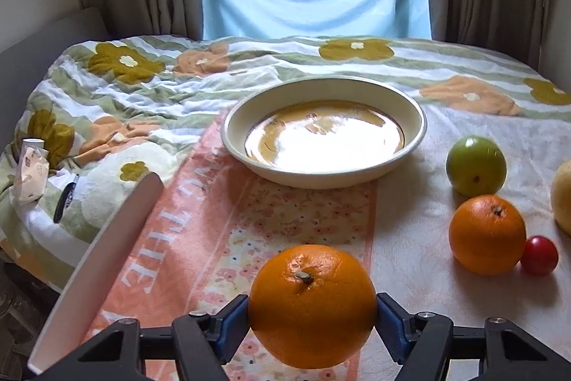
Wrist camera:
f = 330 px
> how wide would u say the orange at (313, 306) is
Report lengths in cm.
5.3 cm
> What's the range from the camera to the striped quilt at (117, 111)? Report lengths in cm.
84.7 cm
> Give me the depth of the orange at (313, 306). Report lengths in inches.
4.7 in
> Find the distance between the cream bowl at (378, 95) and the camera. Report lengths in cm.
35.1 cm
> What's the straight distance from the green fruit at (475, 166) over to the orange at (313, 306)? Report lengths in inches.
7.5 in
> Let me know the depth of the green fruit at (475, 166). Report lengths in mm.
234 mm
